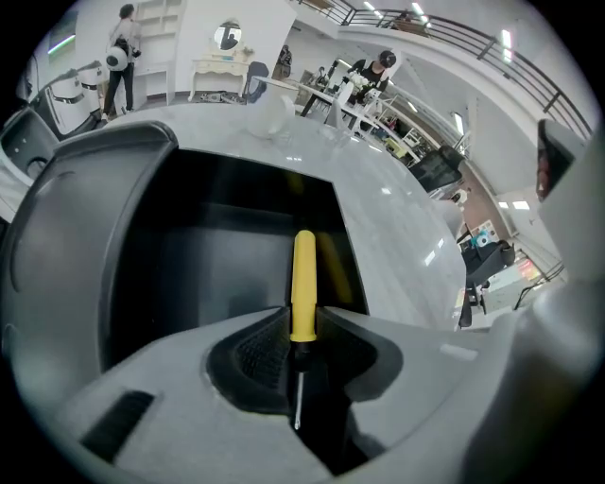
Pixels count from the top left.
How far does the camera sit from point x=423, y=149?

About 74 in.

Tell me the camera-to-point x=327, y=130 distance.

About 15 in.

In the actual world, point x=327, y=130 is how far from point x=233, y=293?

About 20 in.

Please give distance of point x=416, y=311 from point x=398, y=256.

About 4 in.

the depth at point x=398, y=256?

About 9 in.

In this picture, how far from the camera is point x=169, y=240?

About 4 in.

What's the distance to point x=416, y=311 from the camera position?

About 7 in.

